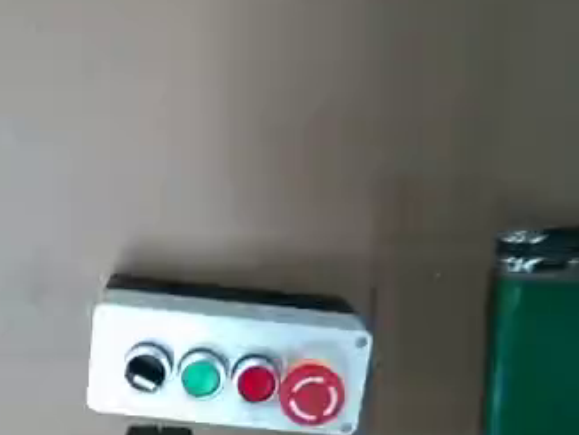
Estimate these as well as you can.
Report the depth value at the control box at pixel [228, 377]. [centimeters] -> Maybe 41.4 cm.
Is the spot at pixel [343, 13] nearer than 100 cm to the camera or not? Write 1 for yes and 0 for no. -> 1
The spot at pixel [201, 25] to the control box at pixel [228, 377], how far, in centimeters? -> About 22.3 cm, straight-line.
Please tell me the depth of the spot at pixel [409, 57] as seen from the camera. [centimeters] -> Looks like 46.5 cm.
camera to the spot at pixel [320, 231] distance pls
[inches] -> Somewhere near 18.9 in.
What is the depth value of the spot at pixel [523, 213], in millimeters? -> I'd say 496 mm.
